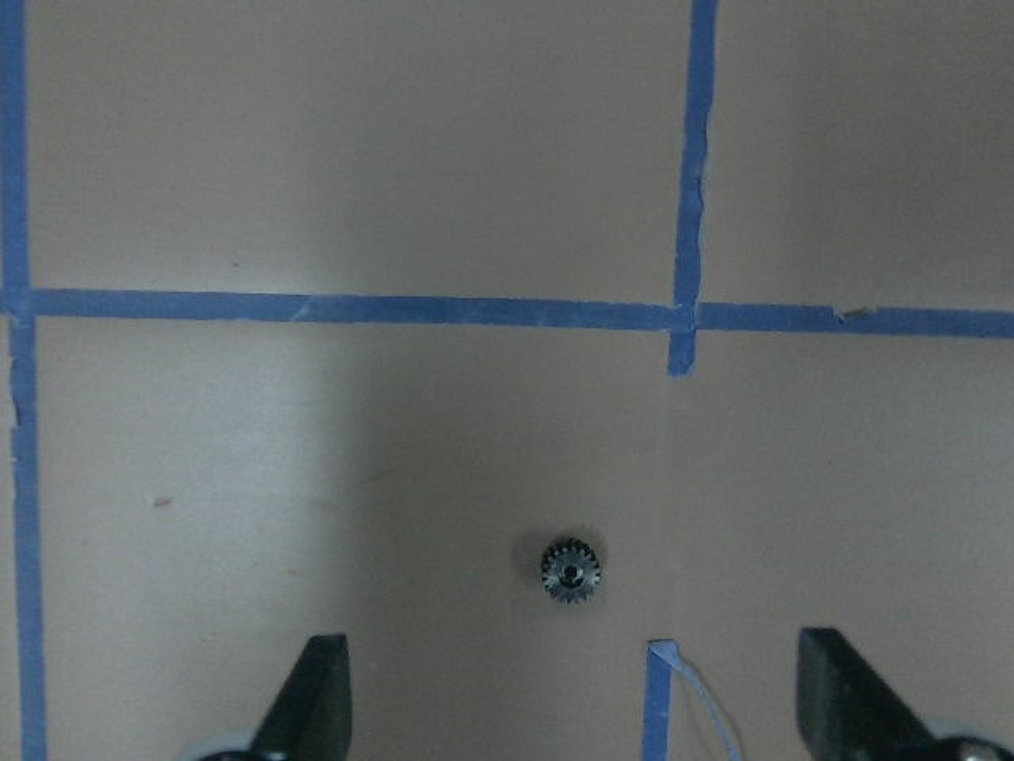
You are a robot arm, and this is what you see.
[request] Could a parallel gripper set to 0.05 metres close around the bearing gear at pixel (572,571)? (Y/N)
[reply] Y
